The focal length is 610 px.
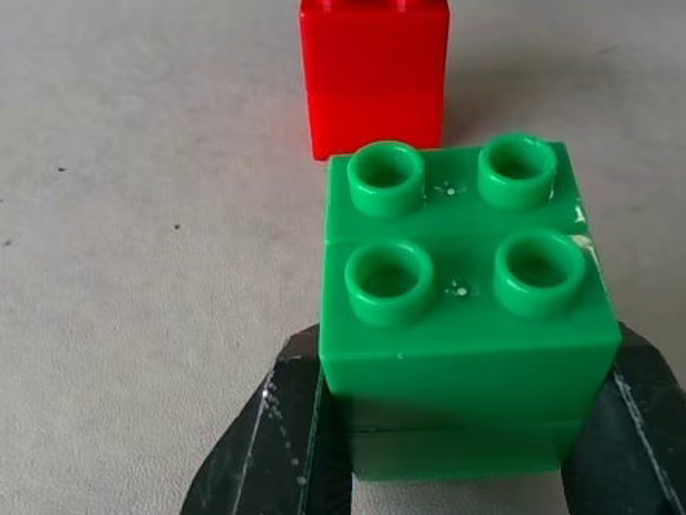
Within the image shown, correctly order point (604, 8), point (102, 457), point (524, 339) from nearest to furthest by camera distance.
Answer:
point (524, 339)
point (102, 457)
point (604, 8)

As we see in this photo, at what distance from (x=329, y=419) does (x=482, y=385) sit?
0.020m

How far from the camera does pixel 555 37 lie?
185mm

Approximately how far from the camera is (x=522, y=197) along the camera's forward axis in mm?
79

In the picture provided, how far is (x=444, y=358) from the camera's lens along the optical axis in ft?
0.228

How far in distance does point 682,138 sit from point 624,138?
15 millimetres

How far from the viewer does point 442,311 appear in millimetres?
72

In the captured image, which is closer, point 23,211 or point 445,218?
point 445,218

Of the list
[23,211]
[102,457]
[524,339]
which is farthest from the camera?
[23,211]

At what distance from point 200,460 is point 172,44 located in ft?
0.458

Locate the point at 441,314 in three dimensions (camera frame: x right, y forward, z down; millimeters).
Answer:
(12, 71, 7)

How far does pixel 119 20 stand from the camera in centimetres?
20.5

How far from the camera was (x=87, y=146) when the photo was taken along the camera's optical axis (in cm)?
16.1

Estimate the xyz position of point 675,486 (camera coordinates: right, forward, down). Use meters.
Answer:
(0.034, 0.058, 0.023)

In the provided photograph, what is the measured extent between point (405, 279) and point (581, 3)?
0.552 feet

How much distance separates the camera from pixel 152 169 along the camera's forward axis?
15.3 cm

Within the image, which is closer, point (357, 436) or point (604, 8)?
point (357, 436)

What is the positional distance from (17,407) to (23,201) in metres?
0.056

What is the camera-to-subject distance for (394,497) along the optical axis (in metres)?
0.082

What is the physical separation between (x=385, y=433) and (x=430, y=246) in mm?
27

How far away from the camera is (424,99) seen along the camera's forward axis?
140mm

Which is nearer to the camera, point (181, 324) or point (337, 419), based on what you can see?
point (337, 419)

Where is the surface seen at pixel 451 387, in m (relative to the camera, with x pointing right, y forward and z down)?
(0.014, 0.074, 0.016)
